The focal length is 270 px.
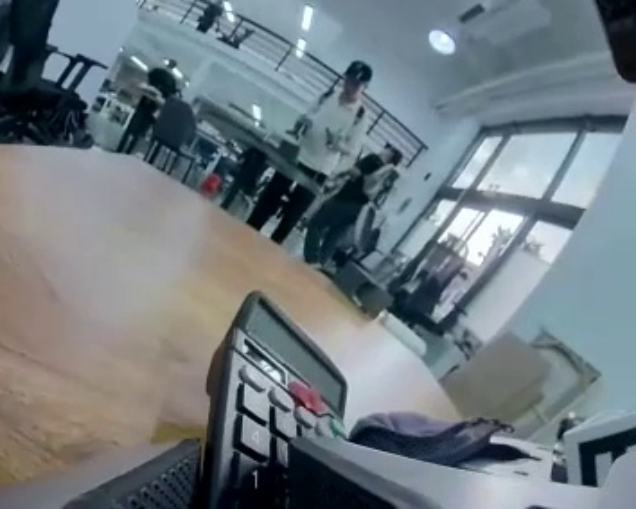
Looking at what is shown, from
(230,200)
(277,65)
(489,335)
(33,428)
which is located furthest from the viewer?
(277,65)

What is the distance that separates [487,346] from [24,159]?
3.22 m

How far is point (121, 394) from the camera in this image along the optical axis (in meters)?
0.10

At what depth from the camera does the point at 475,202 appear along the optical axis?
15.432 ft

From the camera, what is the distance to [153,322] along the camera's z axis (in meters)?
0.17

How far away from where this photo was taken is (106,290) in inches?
6.39

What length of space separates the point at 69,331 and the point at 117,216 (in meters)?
0.22

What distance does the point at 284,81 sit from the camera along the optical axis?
5.43 m

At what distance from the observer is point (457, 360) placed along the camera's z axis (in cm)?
240.8

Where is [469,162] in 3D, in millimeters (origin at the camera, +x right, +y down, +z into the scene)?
(3080, -1878, 5448)

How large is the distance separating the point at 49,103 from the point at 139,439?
197.5 cm

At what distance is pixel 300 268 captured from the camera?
70.2 centimetres

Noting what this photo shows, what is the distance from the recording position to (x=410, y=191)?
19.119 feet

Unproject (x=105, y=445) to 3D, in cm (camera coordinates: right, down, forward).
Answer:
(-9.0, 8.3, 7.6)

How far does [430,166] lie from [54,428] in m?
6.65

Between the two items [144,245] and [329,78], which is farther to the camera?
[329,78]

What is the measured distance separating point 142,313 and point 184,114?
2403mm

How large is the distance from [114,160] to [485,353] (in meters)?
3.05

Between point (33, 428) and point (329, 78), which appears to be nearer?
point (33, 428)

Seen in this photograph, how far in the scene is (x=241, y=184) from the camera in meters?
1.43

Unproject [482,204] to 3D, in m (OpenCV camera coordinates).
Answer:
(2.758, -0.891, 4.532)

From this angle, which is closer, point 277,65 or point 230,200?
point 230,200

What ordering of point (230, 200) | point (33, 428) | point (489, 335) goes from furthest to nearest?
point (489, 335)
point (230, 200)
point (33, 428)
